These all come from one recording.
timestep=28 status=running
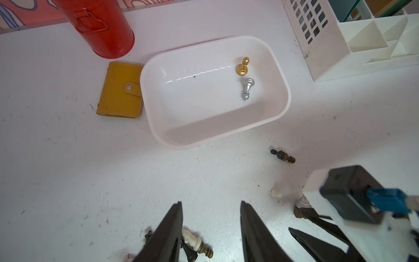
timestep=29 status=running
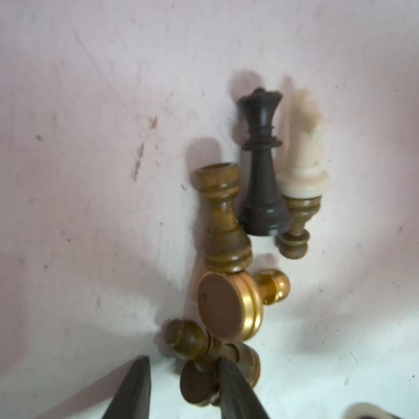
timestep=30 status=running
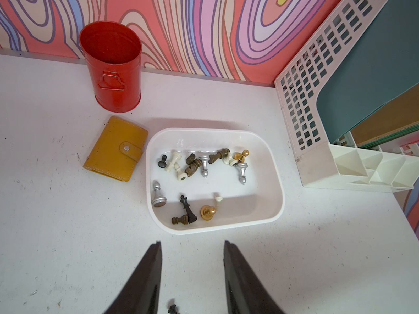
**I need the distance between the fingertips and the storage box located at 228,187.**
About 28.1 cm straight-line.

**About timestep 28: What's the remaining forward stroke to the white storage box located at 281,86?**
22.1 cm more.

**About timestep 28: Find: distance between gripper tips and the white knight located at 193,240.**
About 18.5 cm.

